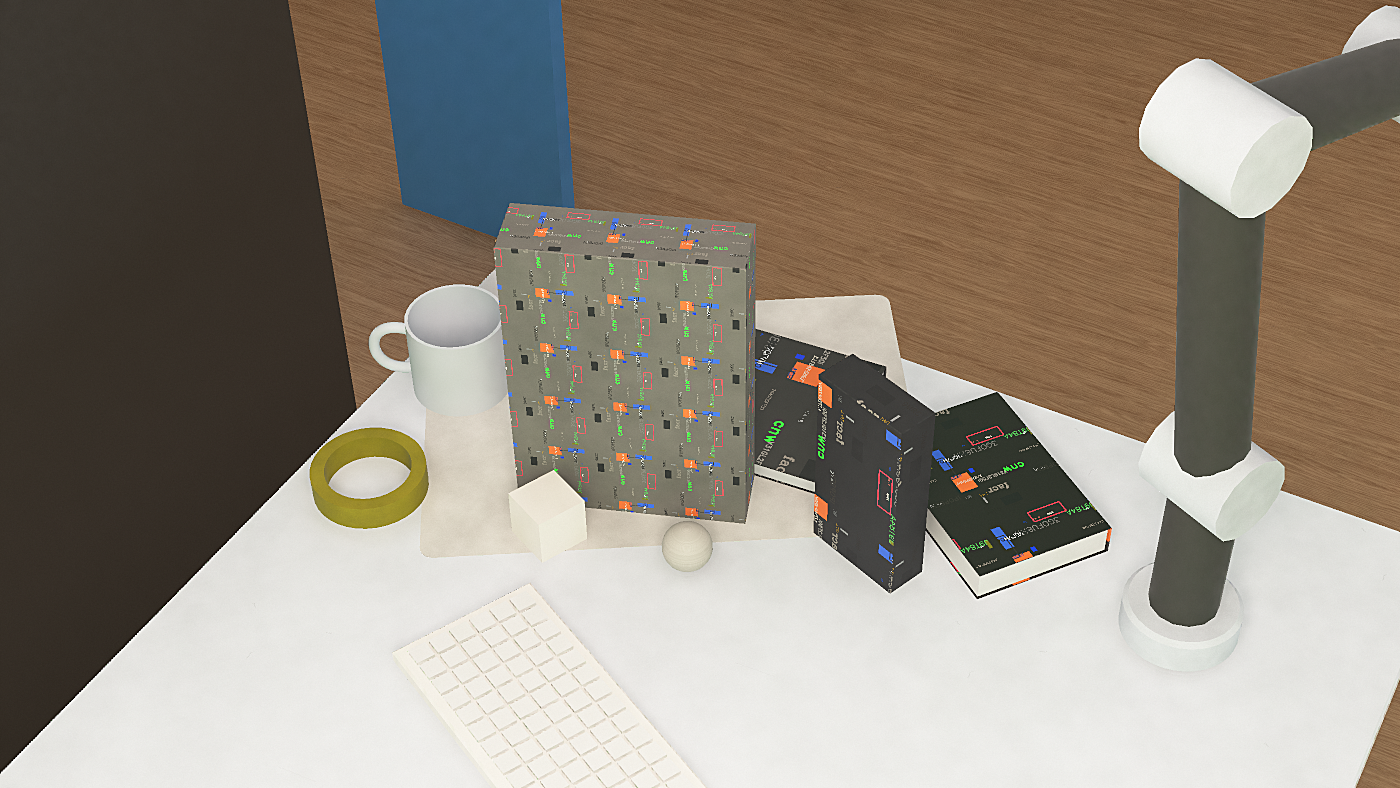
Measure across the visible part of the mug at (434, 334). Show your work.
Real size ≈ 11.5 cm
Endpoints: (430, 290), (443, 414)
Apparent size = sqrt((443 - 430)^2 + (414 - 290)^2) = 125 px
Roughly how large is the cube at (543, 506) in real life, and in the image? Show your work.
Real size ≈ 6.4 cm
Endpoints: (530, 482), (566, 549)
Apparent size = sqrt((566 - 530)^2 + (549 - 482)^2) = 76 px
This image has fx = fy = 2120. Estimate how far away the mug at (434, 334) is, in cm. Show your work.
Distance = focal length * real size / apparent size = 2120 * 11.5 / 125 = 195.0 cm
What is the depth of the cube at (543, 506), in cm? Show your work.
Distance = focal length * real size / apparent size = 2120 * 6.4 / 76 = 178.5 cm
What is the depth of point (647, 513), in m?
1.83
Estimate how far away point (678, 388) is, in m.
1.73
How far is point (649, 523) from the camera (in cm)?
182.3
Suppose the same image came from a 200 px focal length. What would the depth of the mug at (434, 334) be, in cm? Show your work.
Distance = focal length * real size / apparent size = 200 * 11.5 / 125 = 18.4 cm
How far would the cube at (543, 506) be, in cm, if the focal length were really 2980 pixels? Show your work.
Distance = focal length * real size / apparent size = 2980 * 6.4 / 76 = 250.9 cm
